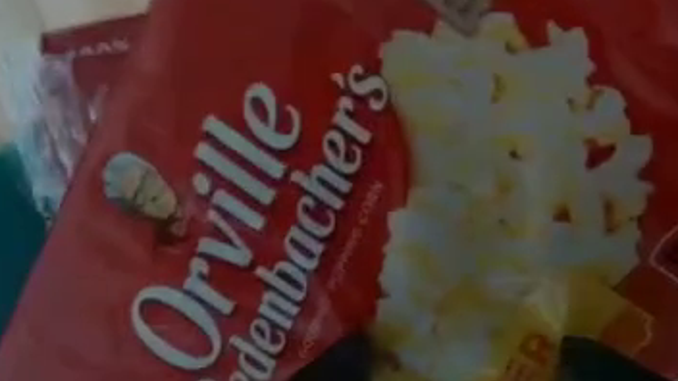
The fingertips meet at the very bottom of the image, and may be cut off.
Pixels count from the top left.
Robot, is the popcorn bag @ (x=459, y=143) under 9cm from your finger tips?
yes
